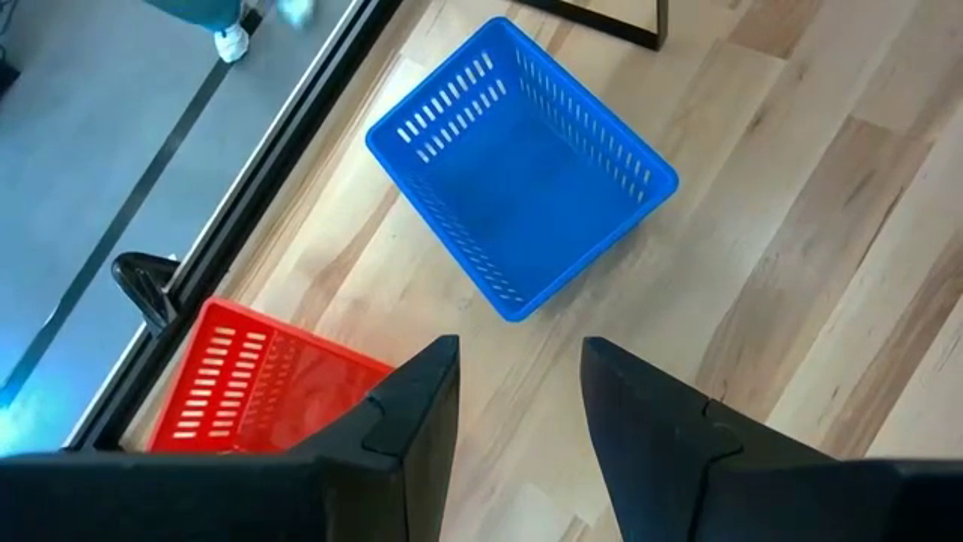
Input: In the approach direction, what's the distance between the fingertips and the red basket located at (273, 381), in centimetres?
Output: around 20.4 centimetres
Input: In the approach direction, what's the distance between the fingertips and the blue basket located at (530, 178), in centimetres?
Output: around 22.9 centimetres
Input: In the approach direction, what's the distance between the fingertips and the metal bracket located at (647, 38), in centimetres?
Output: around 26.0 centimetres
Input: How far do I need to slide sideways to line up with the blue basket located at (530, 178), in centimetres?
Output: 1.9 centimetres to the right
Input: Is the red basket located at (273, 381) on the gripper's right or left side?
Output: left
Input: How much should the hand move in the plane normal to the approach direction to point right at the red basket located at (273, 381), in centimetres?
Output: 16.3 centimetres to the left; 13.5 centimetres down
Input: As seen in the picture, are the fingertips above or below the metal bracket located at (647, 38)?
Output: below
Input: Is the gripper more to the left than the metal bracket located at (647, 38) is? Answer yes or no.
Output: yes
